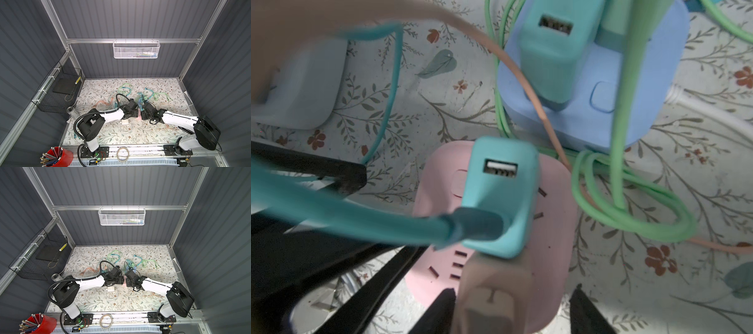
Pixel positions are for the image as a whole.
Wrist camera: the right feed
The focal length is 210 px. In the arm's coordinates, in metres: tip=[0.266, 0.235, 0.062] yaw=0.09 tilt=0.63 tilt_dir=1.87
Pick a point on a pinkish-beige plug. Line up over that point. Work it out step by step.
Pinkish-beige plug: at (489, 309)
Spot straight below the gripper: (510, 300)
Offset right in the picture ≈ -0.001 m
Offset up in the picture ≈ 0.008 m (as if seen from straight overhead; perspective puts the point's pixel below the landing spot)
Picture right, in the arm's axes = (cos(yaw), sin(yaw)) = (cos(0.09), sin(0.09)) = (0.996, 0.090)
Picture up, in the arm's axes = (-sin(yaw), cos(yaw)) = (-0.090, 0.996)
Move = offset right × picture right + offset up × picture up = -0.001 × (0.996, 0.090) + 0.008 × (-0.090, 0.996) = (-0.002, 0.008) m
New position = tip + move = (0.266, 0.235) + (-0.002, 0.008) = (0.264, 0.243) m
Distance to move = √((-0.002)² + 0.008²) = 0.008 m
Already lined up (within 0.02 m)? 0.008 < 0.02, so yes
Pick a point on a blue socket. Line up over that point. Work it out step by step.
Blue socket: at (644, 106)
Spot straight below the gripper: (510, 300)
Offset right in the picture ≈ 0.073 m
Offset up in the picture ≈ 0.091 m
Picture right, in the arm's axes = (cos(yaw), sin(yaw)) = (cos(0.09), sin(0.09)) = (0.996, 0.090)
Picture up, in the arm's axes = (-sin(yaw), cos(yaw)) = (-0.090, 0.996)
Move = offset right × picture right + offset up × picture up = 0.073 × (0.996, 0.090) + 0.091 × (-0.090, 0.996) = (0.065, 0.097) m
New position = tip + move = (0.266, 0.235) + (0.065, 0.097) = (0.331, 0.332) m
Distance to move = √(0.065² + 0.097²) = 0.117 m
Already lined up (within 0.02 m)? 0.117 ≥ 0.02, so no
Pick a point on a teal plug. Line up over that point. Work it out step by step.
Teal plug: at (499, 193)
Spot straight below the gripper: (510, 300)
Offset right in the picture ≈ 0.000 m
Offset up in the picture ≈ 0.043 m
Picture right, in the arm's axes = (cos(yaw), sin(yaw)) = (cos(0.09), sin(0.09)) = (0.996, 0.090)
Picture up, in the arm's axes = (-sin(yaw), cos(yaw)) = (-0.090, 0.996)
Move = offset right × picture right + offset up × picture up = 0.000 × (0.996, 0.090) + 0.043 × (-0.090, 0.996) = (-0.004, 0.043) m
New position = tip + move = (0.266, 0.235) + (-0.004, 0.043) = (0.262, 0.278) m
Distance to move = √((-0.004)² + 0.043²) = 0.043 m
Already lined up (within 0.02 m)? 0.043 ≥ 0.02, so no
